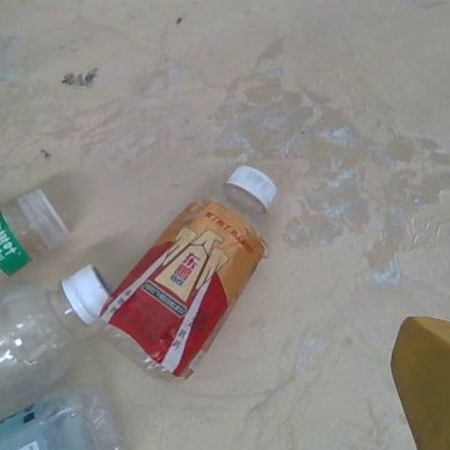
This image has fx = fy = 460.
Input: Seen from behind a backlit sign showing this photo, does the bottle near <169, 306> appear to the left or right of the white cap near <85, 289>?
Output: left
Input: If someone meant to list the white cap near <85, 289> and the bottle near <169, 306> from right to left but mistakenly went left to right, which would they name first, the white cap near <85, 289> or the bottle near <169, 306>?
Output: the white cap
